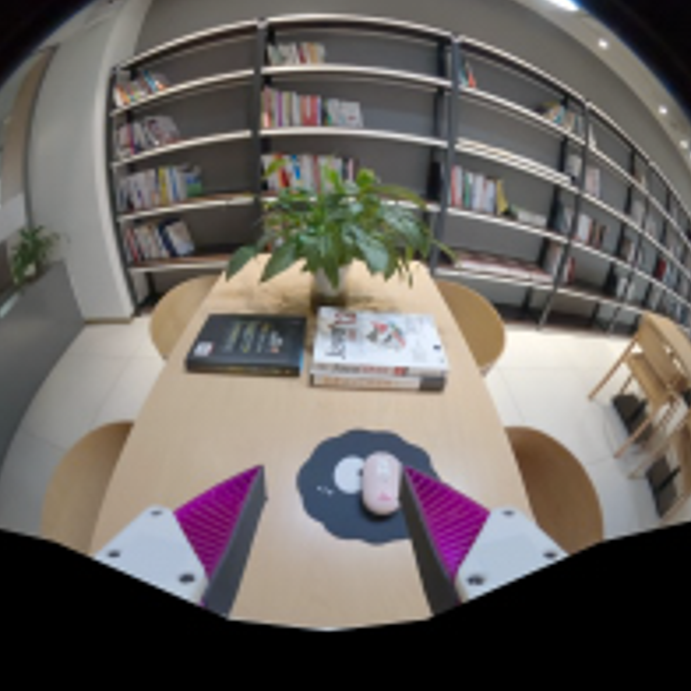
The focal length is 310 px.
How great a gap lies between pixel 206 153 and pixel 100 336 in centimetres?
163.6

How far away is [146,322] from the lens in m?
2.071

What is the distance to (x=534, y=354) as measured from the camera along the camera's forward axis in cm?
200.7

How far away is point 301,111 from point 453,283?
1364 mm

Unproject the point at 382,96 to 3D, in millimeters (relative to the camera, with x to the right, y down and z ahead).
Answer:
(262, -1580, 1461)

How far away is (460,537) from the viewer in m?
0.087

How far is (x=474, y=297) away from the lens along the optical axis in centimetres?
98.0

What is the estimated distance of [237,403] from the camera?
0.538m

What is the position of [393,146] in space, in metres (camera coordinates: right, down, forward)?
(0.328, -1.301, 1.694)

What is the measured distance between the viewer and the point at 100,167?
1273 mm

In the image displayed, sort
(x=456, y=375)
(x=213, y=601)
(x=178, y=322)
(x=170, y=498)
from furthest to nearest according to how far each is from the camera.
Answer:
(x=178, y=322)
(x=456, y=375)
(x=170, y=498)
(x=213, y=601)

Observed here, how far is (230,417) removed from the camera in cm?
51.3

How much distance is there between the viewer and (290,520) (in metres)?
0.378

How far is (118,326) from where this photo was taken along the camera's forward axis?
2014mm

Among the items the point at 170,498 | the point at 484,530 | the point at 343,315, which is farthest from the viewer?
the point at 343,315

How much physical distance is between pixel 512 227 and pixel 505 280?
496 millimetres

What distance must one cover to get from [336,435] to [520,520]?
0.433 m

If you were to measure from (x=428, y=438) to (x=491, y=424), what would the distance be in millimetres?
142

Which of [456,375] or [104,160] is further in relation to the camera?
[104,160]

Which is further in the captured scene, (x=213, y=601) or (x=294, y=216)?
(x=294, y=216)

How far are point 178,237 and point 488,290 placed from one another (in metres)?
2.469

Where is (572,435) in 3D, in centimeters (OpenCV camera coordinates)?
(138.2, 52.6, 140.8)

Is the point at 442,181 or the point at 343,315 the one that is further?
the point at 442,181
